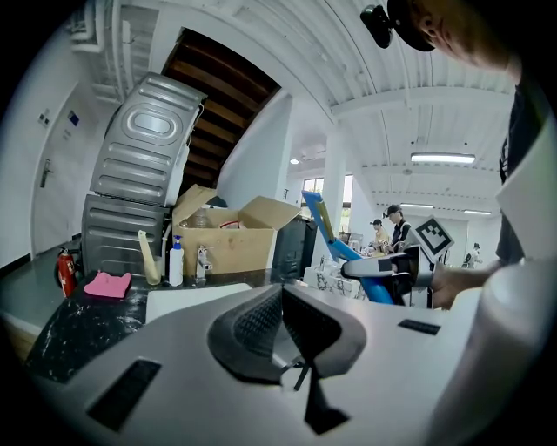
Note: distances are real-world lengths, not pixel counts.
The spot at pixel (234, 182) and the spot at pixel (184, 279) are 157.8 cm apart.
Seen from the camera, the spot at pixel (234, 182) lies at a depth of 181.5 cm.
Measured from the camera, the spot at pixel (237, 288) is 55.2 cm away.
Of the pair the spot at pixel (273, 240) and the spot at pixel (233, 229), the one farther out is the spot at pixel (273, 240).
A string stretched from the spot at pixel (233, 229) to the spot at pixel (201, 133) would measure 173.3 cm.
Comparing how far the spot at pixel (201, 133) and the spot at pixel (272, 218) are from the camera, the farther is the spot at pixel (201, 133).
